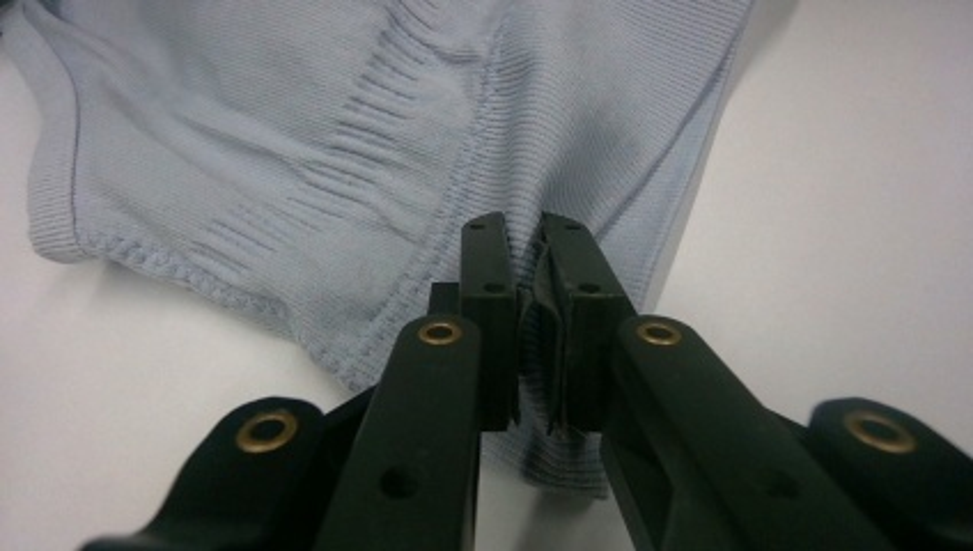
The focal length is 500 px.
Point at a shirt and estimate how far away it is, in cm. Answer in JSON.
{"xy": [345, 138], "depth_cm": 12.1}
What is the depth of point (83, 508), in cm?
10.4
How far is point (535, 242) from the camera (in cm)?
10.6
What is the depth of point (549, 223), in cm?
10.3
